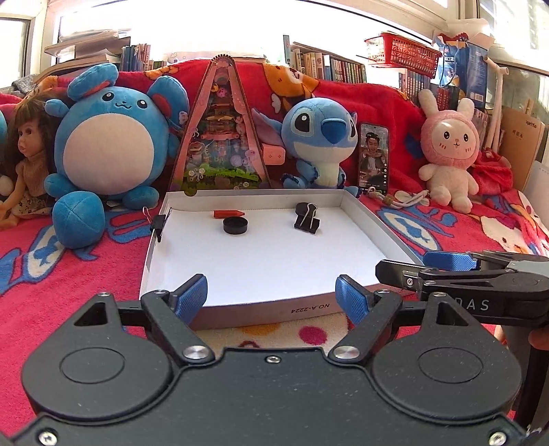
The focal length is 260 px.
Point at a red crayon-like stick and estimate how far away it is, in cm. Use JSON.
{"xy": [229, 214], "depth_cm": 37.1}
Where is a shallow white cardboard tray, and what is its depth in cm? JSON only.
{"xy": [371, 219], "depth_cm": 36.6}
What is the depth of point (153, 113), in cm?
35.1
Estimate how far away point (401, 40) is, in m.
0.480
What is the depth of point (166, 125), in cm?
37.8
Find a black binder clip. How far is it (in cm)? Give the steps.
Position in the image: (306, 219)
Endpoints: (297, 216), (318, 219)
Size in the image = sqrt((318 - 297)**2 + (219 - 216)**2) = 21 px
Real size ~ 3.2 cm
Distance = focal length * real size / size in the image = 260 * 3.2 / 21 = 39.6 cm
